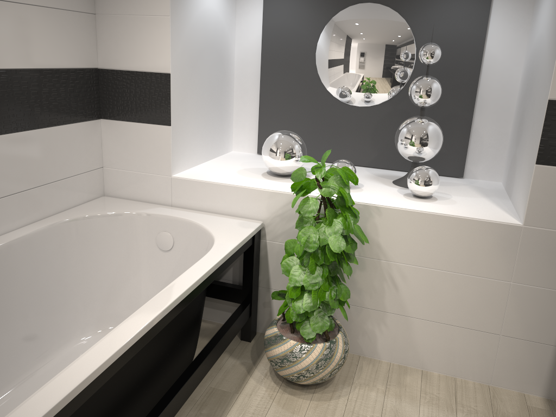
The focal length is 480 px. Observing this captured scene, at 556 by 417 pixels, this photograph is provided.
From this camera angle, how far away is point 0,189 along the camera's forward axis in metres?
2.15

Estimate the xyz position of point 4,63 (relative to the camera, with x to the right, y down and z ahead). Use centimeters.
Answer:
(-118, -56, 208)

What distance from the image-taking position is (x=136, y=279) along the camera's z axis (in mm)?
2648

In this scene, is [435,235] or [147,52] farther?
[147,52]

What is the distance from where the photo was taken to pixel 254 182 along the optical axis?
263 centimetres

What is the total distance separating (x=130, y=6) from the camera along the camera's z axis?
2501 millimetres

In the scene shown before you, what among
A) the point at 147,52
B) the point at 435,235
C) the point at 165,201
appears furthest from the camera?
the point at 165,201

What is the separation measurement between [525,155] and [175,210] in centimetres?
181

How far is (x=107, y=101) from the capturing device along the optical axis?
2685 millimetres

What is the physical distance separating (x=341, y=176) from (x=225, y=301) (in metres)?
1.11

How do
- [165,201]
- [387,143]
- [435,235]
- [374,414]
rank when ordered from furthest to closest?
[387,143]
[165,201]
[435,235]
[374,414]

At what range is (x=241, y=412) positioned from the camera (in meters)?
2.13

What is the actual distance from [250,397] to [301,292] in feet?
1.79

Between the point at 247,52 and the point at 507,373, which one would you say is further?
the point at 247,52

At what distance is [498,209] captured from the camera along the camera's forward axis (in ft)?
7.76

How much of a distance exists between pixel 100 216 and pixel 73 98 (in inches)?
24.9

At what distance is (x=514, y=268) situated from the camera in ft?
7.27

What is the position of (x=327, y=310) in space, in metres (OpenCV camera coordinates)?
(0.23, 0.54, 2.22)

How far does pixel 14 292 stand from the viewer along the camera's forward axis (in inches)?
84.8

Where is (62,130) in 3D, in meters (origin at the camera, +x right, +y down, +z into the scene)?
(-1.10, -0.32, 2.46)

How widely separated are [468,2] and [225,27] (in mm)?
1459

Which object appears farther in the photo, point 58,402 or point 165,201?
point 165,201

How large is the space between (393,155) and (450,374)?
4.36 ft
